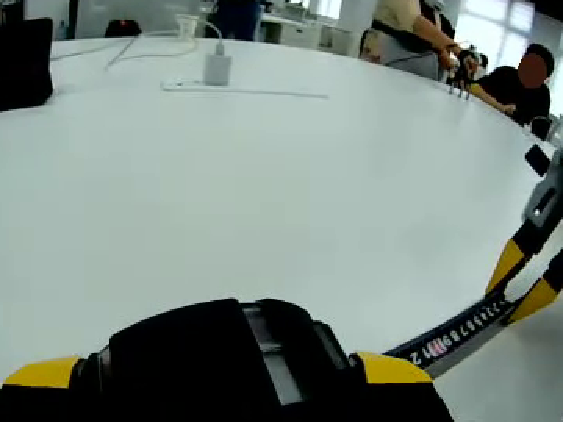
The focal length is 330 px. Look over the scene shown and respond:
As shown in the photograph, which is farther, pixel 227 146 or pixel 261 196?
pixel 227 146

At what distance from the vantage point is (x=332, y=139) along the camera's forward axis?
1.404 feet

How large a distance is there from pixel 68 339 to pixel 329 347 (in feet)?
0.448

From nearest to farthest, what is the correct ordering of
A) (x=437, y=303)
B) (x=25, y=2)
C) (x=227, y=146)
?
(x=437, y=303), (x=227, y=146), (x=25, y=2)

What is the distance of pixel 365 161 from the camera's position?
0.394m

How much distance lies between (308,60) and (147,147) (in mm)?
764

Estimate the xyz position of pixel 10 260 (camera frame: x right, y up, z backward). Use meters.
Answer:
(-0.173, -0.033, -0.160)

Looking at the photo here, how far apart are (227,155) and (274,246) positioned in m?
0.134

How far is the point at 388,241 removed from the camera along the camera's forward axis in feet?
0.893

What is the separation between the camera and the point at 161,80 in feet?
1.644

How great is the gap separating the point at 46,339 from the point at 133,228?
0.103 m

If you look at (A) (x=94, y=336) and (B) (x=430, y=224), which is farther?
(B) (x=430, y=224)

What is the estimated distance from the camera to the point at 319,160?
0.367 m

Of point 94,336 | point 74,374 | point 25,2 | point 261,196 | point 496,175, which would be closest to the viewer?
point 74,374

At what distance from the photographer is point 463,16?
15.002ft

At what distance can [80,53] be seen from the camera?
24.60 inches

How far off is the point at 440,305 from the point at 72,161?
1.108 feet

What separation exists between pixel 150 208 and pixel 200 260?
0.064 meters

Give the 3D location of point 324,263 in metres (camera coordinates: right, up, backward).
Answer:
(0.031, -0.037, -0.234)

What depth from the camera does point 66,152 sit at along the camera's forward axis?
0.272 metres

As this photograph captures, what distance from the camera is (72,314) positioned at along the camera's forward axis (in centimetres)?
14.9

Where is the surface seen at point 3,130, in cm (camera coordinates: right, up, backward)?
(-32.3, 9.8, -28.2)
